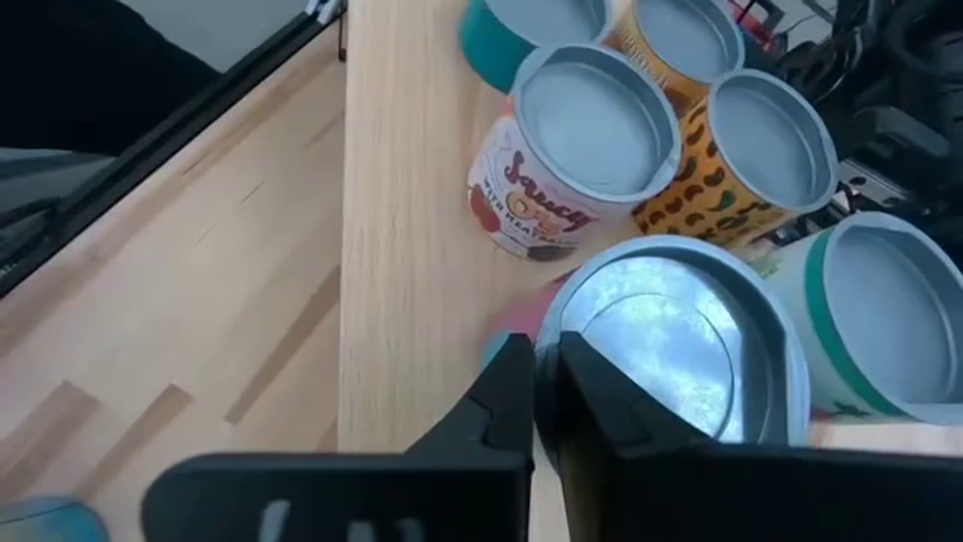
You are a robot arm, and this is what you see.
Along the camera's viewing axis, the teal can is 20.1 centimetres out.
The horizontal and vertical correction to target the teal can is 0.4 centimetres left and 8.0 centimetres up.
